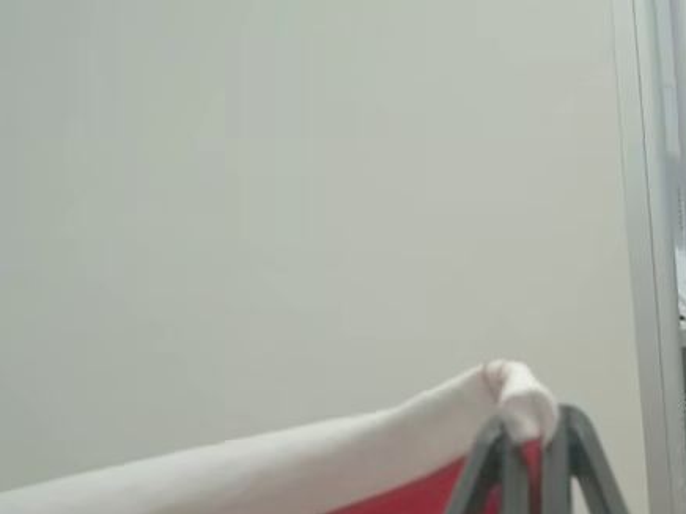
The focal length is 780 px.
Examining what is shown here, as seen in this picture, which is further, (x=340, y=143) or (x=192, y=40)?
(x=192, y=40)

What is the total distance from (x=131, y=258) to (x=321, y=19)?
0.981 feet

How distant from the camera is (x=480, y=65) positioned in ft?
2.229

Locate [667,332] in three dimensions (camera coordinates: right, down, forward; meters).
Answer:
(0.257, 0.057, 0.583)

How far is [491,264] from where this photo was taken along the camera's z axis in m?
0.661

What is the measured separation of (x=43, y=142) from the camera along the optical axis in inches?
35.30

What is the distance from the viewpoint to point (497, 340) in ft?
2.124

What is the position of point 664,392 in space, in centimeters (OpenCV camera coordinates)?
(25.5, 10.6, 58.1)

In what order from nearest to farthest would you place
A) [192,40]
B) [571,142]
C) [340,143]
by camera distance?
[571,142] → [340,143] → [192,40]

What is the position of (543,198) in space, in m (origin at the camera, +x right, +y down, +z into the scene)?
(0.167, -0.051, 0.645)

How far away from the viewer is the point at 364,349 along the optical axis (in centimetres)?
71.0

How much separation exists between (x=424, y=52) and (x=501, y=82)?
0.077m

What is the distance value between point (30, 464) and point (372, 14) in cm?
57.4

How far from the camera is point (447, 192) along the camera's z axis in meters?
0.686

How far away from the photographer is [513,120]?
66.1 centimetres

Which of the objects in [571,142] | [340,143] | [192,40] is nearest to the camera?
[571,142]

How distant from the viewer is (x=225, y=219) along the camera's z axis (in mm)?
788

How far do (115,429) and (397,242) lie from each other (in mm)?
355

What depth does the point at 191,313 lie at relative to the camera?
80.1 cm

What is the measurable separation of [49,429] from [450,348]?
17.73 inches

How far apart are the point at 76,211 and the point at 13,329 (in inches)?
5.81
